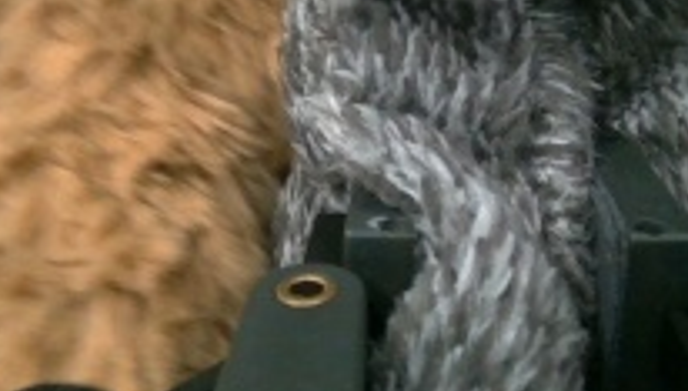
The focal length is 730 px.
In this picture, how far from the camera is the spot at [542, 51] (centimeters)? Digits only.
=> 8.9
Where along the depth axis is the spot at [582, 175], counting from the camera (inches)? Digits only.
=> 3.3
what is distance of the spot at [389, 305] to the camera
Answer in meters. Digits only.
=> 0.076
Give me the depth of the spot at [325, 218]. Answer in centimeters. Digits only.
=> 8.7
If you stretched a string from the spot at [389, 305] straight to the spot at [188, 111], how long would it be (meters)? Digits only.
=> 0.056
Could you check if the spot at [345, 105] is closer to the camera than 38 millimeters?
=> no
